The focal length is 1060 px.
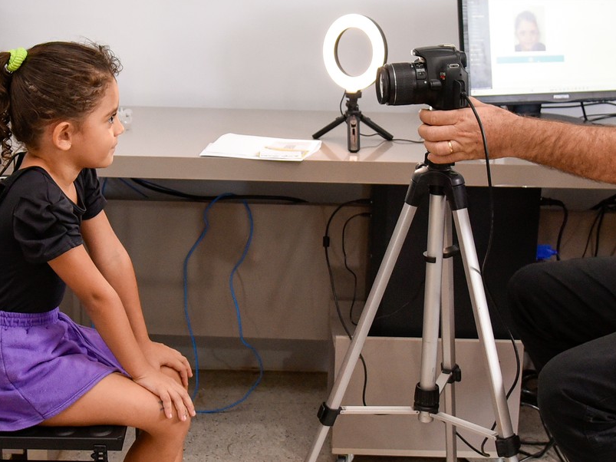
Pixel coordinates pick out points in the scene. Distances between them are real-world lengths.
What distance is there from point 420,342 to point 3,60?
115 cm

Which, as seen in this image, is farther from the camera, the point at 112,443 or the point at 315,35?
the point at 315,35

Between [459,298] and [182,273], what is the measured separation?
79cm

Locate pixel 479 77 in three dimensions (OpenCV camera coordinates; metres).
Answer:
(0.41, -0.37, 2.57)

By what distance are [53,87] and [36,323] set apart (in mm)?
410

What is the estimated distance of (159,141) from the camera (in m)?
2.36

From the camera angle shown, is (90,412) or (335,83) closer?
(90,412)

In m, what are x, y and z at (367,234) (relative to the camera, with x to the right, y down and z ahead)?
(0.16, 0.01, 2.85)

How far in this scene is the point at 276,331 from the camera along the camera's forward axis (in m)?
2.95

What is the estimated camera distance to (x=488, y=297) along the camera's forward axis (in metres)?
2.58

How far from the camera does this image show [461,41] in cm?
253

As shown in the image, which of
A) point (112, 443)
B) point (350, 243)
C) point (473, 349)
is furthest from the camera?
point (350, 243)

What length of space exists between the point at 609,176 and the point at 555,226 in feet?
3.69

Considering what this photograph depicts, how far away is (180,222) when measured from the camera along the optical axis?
2.87 meters

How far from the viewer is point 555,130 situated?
1816mm

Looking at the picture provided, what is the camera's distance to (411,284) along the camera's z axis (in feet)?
8.23

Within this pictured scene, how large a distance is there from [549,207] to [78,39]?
4.46 feet

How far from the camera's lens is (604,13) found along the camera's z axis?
8.67 ft

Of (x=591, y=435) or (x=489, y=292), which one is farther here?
(x=489, y=292)

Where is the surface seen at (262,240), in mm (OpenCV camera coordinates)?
(-124, 26, 2886)

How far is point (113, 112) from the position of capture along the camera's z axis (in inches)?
71.6

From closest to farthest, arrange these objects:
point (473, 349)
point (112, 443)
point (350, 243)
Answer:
point (112, 443), point (473, 349), point (350, 243)

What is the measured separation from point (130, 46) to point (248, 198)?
0.52 m
